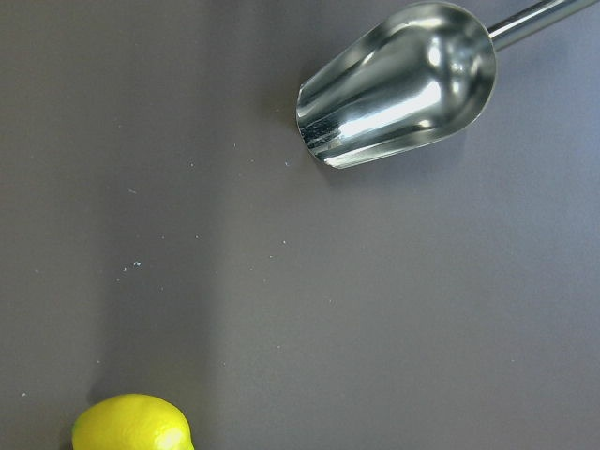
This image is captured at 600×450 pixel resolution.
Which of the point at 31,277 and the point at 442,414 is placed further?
the point at 442,414

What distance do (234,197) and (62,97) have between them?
154mm

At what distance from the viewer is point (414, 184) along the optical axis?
356mm

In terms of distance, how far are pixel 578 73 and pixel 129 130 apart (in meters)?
0.369

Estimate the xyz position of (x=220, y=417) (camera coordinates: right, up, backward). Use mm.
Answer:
(-67, -162, -361)

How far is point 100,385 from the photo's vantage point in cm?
35.4

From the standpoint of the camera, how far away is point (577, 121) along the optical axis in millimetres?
359

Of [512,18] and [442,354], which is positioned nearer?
[512,18]

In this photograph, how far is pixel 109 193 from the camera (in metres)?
0.345

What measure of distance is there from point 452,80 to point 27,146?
0.331 meters

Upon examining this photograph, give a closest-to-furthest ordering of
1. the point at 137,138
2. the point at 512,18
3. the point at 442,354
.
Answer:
the point at 512,18 < the point at 137,138 < the point at 442,354

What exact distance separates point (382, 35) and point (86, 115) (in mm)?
235

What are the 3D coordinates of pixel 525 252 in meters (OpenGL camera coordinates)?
(0.188, -0.024, -0.364)

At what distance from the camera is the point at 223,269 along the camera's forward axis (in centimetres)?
35.3

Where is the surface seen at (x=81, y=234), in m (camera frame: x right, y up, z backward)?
(-0.176, -0.009, -0.346)

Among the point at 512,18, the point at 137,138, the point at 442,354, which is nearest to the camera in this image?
the point at 512,18

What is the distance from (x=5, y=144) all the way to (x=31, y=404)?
0.690ft

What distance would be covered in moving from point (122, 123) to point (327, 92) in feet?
0.535

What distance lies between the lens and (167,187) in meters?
0.347

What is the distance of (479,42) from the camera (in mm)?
309

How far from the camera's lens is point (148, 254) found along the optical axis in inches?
13.76

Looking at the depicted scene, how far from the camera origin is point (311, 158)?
35.1 centimetres
